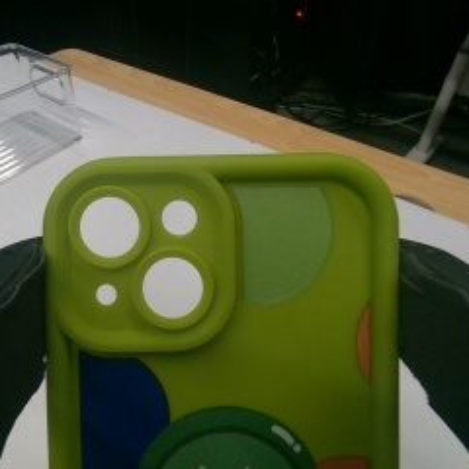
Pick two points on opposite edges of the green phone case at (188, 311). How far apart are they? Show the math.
Real size ≈ 6.7 cm
Edges: (49, 311), (395, 311)
Size in the image = 395 - 49 = 346 px
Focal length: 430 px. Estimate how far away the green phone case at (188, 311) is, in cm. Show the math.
Distance = focal length · real size / size in the image = 430 · 6.7 / 346 = 8.3 cm
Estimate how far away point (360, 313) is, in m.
0.084
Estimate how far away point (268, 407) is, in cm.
8.4
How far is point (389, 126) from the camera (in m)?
1.763
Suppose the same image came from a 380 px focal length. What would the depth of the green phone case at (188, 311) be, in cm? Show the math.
Distance = focal length · real size / size in the image = 380 · 6.7 / 346 = 7.4 cm
